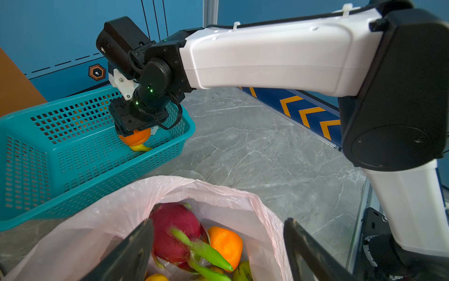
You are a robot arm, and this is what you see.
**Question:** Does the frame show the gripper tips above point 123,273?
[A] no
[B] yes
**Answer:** [B] yes

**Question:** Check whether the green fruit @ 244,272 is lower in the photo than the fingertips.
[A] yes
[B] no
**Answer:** [A] yes

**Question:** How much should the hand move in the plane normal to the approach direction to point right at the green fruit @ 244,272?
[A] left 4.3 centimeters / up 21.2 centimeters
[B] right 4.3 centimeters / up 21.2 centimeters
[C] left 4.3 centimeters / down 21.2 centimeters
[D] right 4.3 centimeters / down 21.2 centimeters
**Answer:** [D] right 4.3 centimeters / down 21.2 centimeters

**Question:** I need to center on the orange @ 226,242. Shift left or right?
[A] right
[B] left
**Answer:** [A] right

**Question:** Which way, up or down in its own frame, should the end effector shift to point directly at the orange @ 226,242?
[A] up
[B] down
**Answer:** [B] down

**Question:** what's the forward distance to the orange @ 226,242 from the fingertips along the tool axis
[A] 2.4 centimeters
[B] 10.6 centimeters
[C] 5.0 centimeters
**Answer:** [B] 10.6 centimeters

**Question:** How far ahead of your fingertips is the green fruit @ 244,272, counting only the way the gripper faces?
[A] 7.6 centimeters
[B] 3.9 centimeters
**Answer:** [A] 7.6 centimeters

